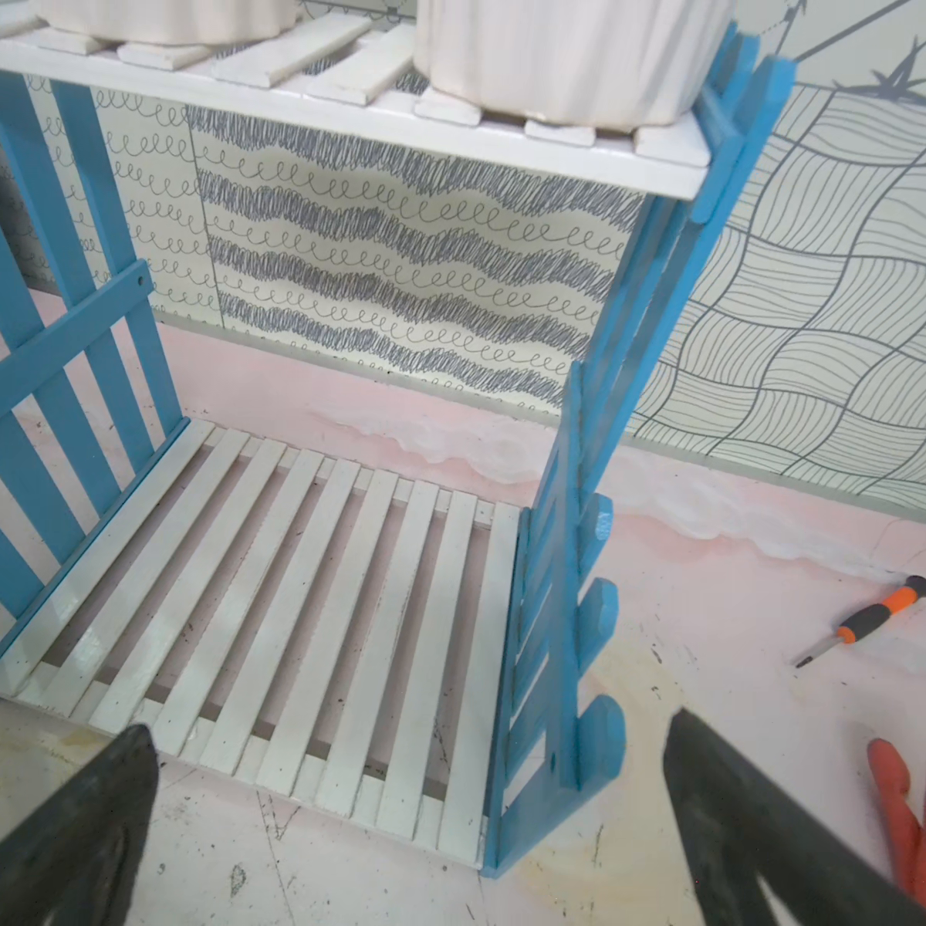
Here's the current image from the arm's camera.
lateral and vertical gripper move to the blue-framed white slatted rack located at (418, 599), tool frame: 0.8 cm right, 14.2 cm down
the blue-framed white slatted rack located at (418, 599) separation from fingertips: 24.6 cm
